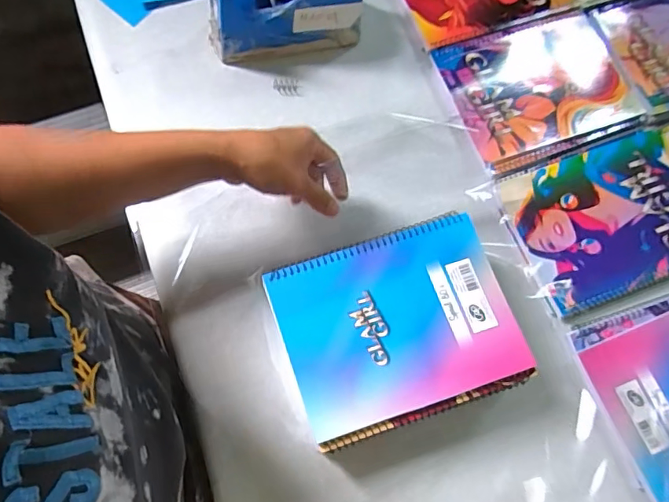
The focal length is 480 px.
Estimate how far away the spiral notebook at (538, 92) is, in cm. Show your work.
Edges: (460, 117), (609, 53)
Actual size ≈ 18.0 cm
Size in the image = sqrt((609 - 460)^2 + (117 - 53)^2) = 162 px
Depth = focal length * actual size / size in the image = 480 * 18.0 / 162 = 53.3 cm
